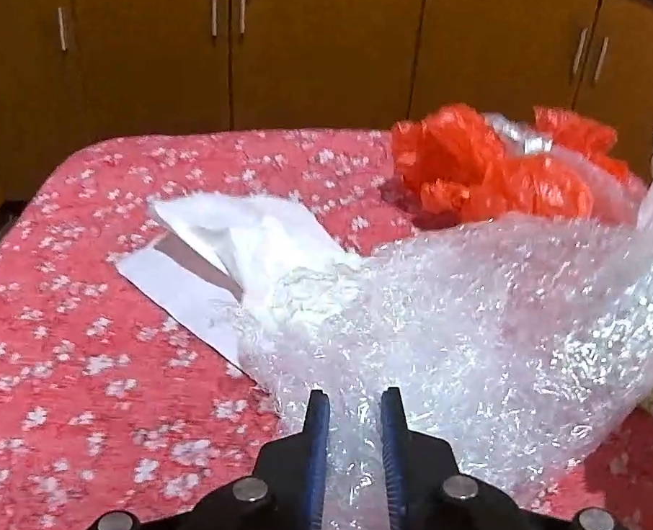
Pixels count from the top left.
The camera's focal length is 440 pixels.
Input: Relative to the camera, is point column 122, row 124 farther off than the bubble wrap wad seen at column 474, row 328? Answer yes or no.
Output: yes
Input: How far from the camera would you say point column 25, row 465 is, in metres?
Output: Somewhere near 0.136 m.
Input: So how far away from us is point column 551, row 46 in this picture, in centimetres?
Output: Point column 551, row 46 sits about 77.0 cm away.
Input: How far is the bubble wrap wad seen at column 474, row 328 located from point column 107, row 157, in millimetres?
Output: The distance is about 309 mm.
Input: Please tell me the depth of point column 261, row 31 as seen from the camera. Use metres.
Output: 0.805 m, roughly.
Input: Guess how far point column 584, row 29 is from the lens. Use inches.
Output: 28.8 in, roughly.
